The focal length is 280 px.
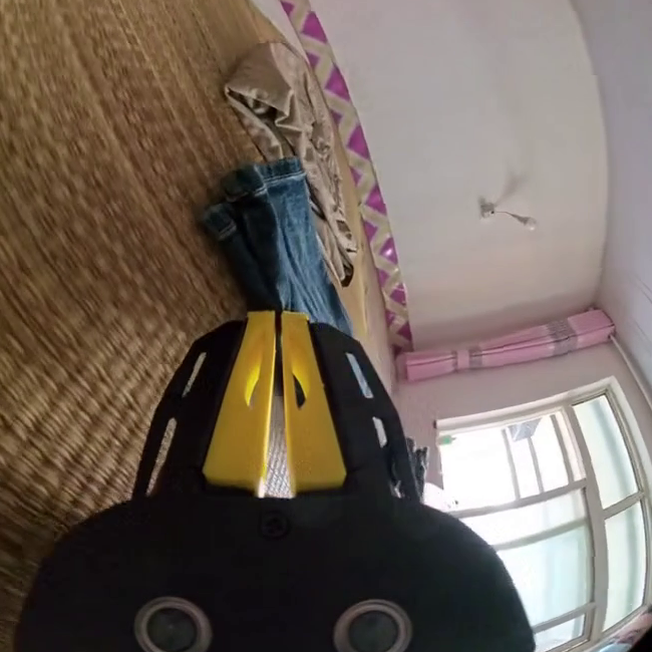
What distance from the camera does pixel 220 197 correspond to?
0.18 m

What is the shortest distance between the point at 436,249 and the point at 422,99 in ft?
3.60

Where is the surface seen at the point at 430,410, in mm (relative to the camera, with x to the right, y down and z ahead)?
(897, 713, 2284)

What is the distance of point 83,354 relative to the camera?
0.246ft

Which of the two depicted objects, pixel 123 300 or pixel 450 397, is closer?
pixel 123 300

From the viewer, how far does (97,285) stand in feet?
0.27

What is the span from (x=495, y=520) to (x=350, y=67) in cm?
316.1

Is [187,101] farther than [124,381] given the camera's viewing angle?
Yes

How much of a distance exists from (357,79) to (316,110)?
146.0 cm

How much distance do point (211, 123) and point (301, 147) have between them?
12.1 centimetres

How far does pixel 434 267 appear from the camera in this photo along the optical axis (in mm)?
2204

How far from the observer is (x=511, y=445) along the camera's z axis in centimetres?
195.8

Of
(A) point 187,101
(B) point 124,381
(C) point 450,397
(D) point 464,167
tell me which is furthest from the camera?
(C) point 450,397

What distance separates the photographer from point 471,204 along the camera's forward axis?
1.84 m

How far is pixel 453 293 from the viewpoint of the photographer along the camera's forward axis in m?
2.33

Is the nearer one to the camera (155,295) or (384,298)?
(155,295)

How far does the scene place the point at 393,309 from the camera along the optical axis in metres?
2.48

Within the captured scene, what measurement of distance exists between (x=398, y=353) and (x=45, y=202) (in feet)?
9.33

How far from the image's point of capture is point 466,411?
217.2 centimetres

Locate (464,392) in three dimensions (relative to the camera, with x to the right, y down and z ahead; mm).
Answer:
(1208, 577, 2288)

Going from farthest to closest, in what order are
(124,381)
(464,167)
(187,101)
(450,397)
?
(450,397) → (464,167) → (187,101) → (124,381)

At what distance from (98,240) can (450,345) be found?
290.1 cm

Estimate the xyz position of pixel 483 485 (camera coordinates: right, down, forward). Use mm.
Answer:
(1234, 1208, 1811)
